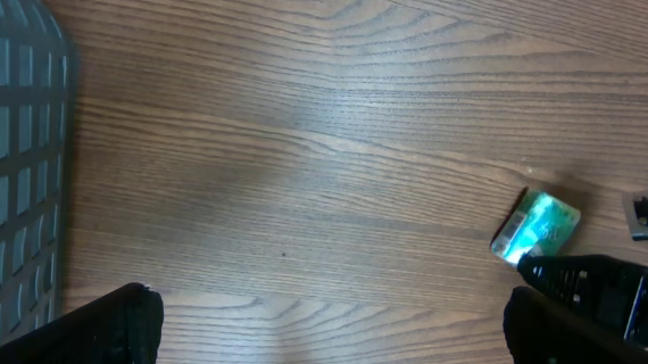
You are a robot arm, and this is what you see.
Prompt: What would you say the width of the small teal packet located at column 537, row 230 is? Tell me briefly.
Response: Approximately 5.7 cm.

Prompt: Estimate the distance from the camera to the small teal packet located at column 537, row 230. Tell me briefly.
Response: 35.7 cm.

